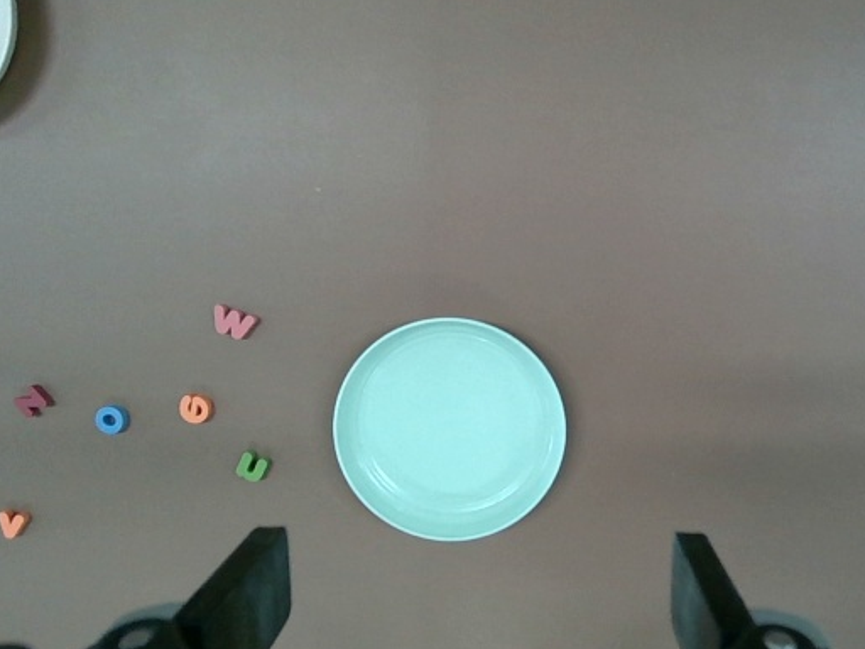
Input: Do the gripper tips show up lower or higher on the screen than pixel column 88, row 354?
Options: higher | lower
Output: lower
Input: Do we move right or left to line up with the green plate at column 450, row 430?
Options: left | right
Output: left
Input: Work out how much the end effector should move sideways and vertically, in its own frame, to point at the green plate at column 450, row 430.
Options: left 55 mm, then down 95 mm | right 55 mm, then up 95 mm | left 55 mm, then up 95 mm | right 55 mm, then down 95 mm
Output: left 55 mm, then down 95 mm
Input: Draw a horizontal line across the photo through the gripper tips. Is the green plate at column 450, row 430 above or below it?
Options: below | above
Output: above
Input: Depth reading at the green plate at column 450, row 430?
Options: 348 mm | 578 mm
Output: 578 mm
